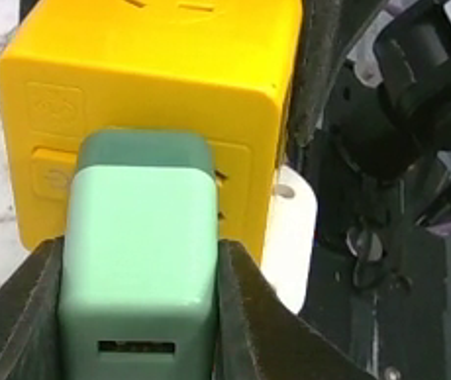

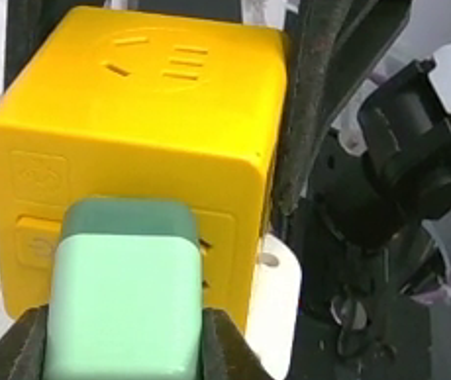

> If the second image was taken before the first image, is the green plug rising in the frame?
yes
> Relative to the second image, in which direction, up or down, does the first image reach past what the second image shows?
down
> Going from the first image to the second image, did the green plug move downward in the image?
yes
